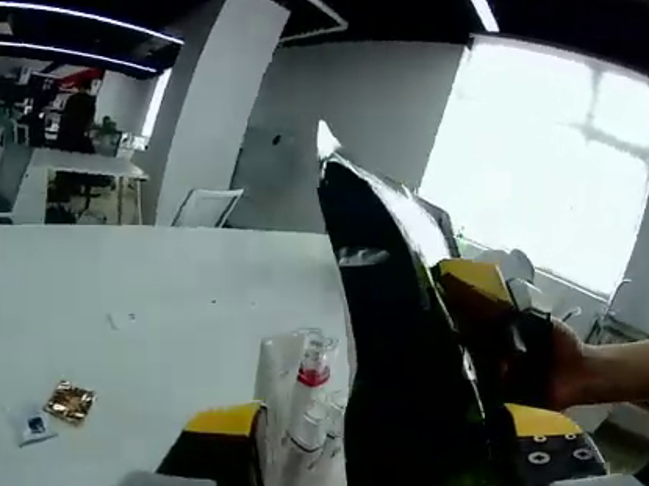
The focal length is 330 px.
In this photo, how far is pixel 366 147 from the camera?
291.9 centimetres

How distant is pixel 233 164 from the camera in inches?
122.78

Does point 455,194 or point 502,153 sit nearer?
point 502,153

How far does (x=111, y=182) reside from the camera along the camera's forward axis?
9.278 feet

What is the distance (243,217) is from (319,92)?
1.644 metres

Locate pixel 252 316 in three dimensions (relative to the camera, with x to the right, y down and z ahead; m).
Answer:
(-0.157, 0.154, 0.686)

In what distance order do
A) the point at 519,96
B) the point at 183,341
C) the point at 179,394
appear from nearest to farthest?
1. the point at 179,394
2. the point at 183,341
3. the point at 519,96

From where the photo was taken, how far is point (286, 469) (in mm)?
290

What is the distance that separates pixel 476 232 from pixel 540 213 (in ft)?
1.756

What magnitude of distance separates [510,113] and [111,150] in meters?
4.058

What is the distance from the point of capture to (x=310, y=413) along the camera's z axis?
279 mm

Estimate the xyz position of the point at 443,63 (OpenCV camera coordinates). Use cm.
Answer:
(98.9, -162.8, 249.2)

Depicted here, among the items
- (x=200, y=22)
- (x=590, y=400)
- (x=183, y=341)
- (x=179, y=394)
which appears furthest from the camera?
(x=200, y=22)

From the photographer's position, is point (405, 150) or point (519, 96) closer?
point (519, 96)

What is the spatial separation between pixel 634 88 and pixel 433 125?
5.915 ft

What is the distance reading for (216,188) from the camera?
10.084ft

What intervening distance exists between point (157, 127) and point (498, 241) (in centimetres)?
317.8

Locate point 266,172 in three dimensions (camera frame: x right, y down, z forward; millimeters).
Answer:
(-655, -778, 3586)

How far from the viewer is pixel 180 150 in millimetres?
2635

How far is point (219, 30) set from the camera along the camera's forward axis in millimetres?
2378

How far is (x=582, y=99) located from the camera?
179.0 centimetres

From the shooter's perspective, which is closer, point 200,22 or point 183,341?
point 183,341

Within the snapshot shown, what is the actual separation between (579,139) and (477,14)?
1216 mm
